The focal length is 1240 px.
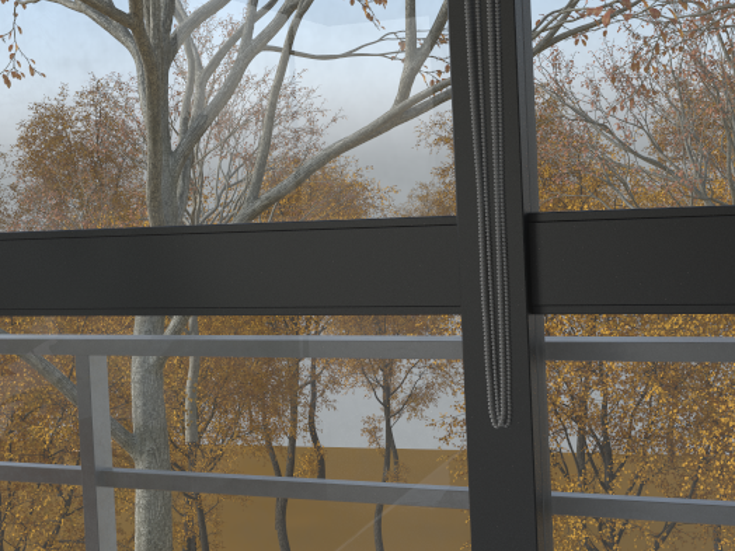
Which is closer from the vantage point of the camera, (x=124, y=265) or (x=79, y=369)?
(x=124, y=265)

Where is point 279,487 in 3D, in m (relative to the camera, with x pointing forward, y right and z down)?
(4.69, -0.33, 0.79)

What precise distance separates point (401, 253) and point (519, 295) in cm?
12

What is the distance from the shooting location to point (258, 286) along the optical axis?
1.25m

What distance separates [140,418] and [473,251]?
42.0ft

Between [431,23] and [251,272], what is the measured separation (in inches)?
77.2

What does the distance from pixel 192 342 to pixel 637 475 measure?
4757cm

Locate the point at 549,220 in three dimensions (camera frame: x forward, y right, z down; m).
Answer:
(1.15, 0.16, -0.05)

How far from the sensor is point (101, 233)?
51.5 inches

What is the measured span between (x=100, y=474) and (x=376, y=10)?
8.56 ft

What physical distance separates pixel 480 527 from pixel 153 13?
1278 cm

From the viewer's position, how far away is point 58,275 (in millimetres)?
1327

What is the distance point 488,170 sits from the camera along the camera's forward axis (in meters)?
1.14

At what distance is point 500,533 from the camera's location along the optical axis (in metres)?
1.17

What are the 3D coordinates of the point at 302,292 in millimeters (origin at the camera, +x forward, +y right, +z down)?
(1234, -65, 17)

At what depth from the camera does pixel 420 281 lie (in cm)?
119

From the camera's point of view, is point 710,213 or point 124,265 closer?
point 710,213

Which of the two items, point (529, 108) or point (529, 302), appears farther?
point (529, 108)

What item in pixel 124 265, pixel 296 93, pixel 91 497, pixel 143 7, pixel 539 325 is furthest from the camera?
pixel 143 7

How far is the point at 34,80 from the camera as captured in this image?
11.0 ft

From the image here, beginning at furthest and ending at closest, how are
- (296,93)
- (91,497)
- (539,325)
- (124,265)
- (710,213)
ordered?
(91,497) > (539,325) > (296,93) > (124,265) > (710,213)

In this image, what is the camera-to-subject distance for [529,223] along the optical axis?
3.78 feet

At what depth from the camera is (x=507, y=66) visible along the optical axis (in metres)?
1.13
